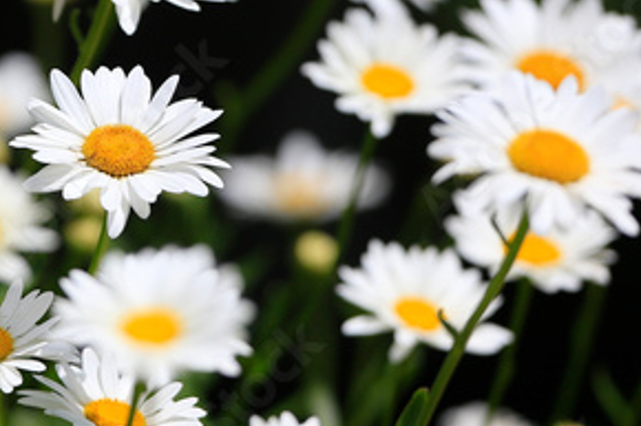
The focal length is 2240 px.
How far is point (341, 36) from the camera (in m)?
0.62
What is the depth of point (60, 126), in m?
0.49
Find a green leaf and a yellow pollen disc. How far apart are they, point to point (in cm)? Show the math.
Green leaf: pixel (410, 422), depth ≈ 47.9 cm
Yellow pollen disc: pixel (549, 155), depth ≈ 48.2 cm
Difference in the image plane ≈ 6.5 cm
Depth difference = 48.2 - 47.9 = 0.3 cm
Straight-line distance = √(difference in the image plane² + depth difference²) = √(6.5² + 0.3²) = 6.5 cm
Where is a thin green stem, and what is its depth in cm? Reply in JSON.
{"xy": [454, 360], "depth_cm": 46.9}
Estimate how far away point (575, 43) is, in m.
0.61
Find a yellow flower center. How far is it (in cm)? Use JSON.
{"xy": [118, 151], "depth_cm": 48.1}
